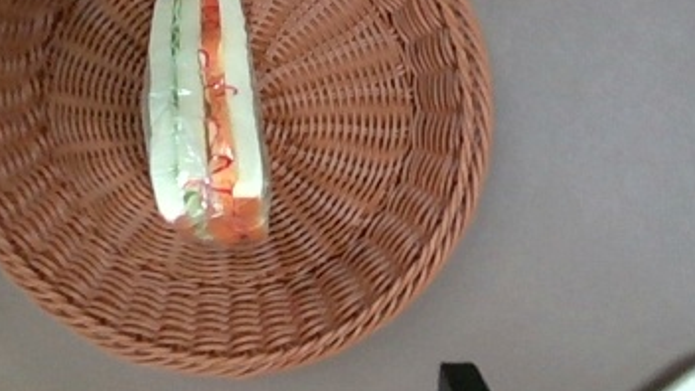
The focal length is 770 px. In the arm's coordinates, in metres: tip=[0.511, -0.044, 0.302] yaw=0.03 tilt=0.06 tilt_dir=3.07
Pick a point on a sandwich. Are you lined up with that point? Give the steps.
Sandwich: at (208, 133)
Spot straight below the gripper: (317, 134)
Offset right in the picture ~ -0.045 m
Offset up in the picture ~ 0.017 m
Picture right, in the arm's axes = (cos(yaw), sin(yaw)) = (cos(0.03), sin(0.03)) = (1.000, 0.030)
Picture up, in the arm's axes = (-sin(yaw), cos(yaw)) = (-0.030, 1.000)
Move = offset right * picture right + offset up * picture up = -0.045 * (1.000, 0.030) + 0.017 * (-0.030, 1.000) = (-0.046, 0.016) m
New position = tip + move = (0.511, -0.044) + (-0.046, 0.016) = (0.465, -0.028) m
Length of the move = sqrt((-0.046)**2 + 0.016**2) = 0.049 m
Lined up (within 0.02 m)? 0.049 >= 0.02, so no
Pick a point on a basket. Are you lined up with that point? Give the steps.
Basket: at (54, 32)
Spot straight below the gripper: (317, 134)
Offset right in the picture ~ -0.150 m
Offset up in the picture ~ 0.061 m
Picture right, in the arm's axes = (cos(yaw), sin(yaw)) = (cos(0.03), sin(0.03)) = (1.000, 0.030)
Picture up, in the arm's axes = (-sin(yaw), cos(yaw)) = (-0.030, 1.000)
Move = offset right * picture right + offset up * picture up = -0.150 * (1.000, 0.030) + 0.061 * (-0.030, 1.000) = (-0.152, 0.057) m
New position = tip + move = (0.511, -0.044) + (-0.152, 0.057) = (0.359, 0.013) m
Length of the move = sqrt((-0.152)**2 + 0.057**2) = 0.162 m
Lined up (within 0.02 m)? 0.162 >= 0.02, so no
